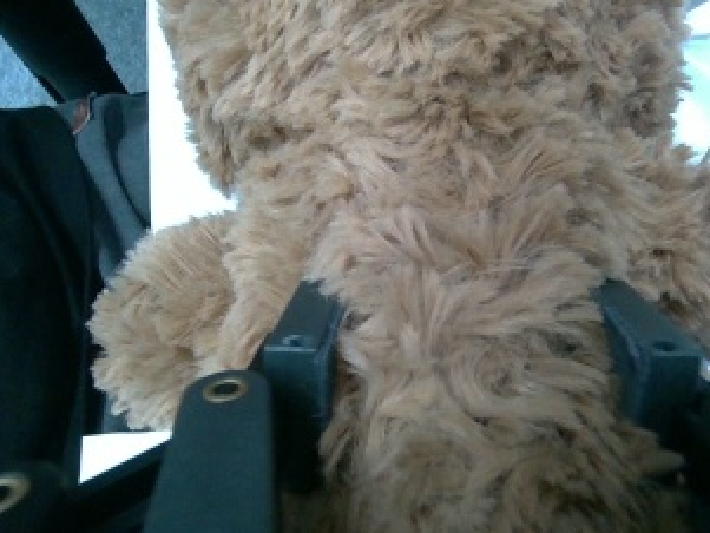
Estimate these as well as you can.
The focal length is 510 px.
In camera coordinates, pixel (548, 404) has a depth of seven centimetres.
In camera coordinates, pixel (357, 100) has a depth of ten centimetres.
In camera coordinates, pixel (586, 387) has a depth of eight centimetres.
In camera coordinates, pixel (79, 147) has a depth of thirty-six centimetres.
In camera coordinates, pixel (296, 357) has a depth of eight centimetres.
